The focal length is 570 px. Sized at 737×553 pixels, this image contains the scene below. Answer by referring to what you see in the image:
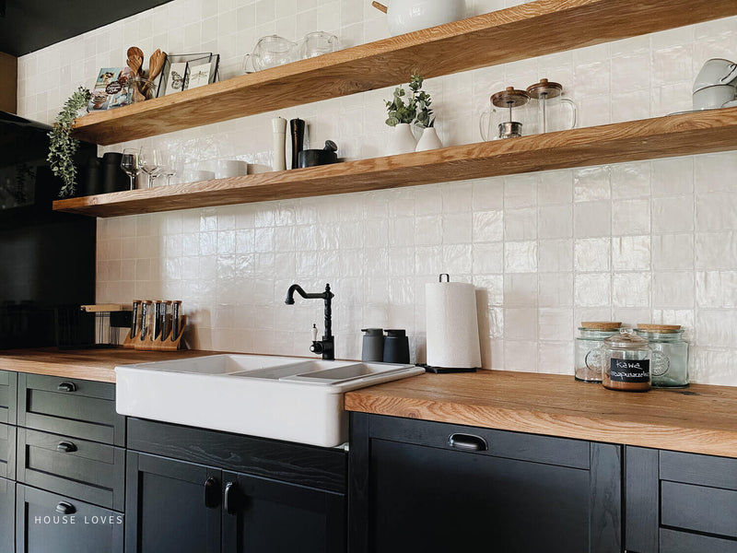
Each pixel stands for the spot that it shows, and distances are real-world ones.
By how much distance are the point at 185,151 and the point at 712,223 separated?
2227 millimetres

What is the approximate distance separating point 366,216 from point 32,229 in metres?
1.75

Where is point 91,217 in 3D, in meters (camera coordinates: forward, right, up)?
(3.11, -1.51, 0.32)

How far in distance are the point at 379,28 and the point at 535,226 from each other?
3.26 feet

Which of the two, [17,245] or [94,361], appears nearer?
[94,361]

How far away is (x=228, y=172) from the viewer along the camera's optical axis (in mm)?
2434

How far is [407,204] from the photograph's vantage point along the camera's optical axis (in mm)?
2154

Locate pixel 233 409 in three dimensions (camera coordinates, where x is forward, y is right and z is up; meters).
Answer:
(1.63, -0.39, -0.38)

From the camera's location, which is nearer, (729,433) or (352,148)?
(729,433)

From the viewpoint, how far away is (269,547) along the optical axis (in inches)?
63.1

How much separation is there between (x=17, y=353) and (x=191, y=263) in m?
0.86

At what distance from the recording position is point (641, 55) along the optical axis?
1.75 meters

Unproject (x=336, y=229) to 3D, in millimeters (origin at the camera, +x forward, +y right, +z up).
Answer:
(2312, -129, 193)

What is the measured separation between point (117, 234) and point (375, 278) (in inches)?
63.0

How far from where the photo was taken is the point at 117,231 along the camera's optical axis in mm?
3023

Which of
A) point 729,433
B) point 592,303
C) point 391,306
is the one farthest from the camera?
point 391,306

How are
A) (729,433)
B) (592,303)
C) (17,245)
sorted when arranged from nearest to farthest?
(729,433) → (592,303) → (17,245)

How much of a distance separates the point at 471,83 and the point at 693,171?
790 millimetres

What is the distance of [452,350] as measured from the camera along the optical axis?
1882 mm

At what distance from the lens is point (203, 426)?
171 cm

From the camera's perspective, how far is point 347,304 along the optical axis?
2277mm

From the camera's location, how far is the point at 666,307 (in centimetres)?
170

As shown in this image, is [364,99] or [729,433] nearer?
[729,433]
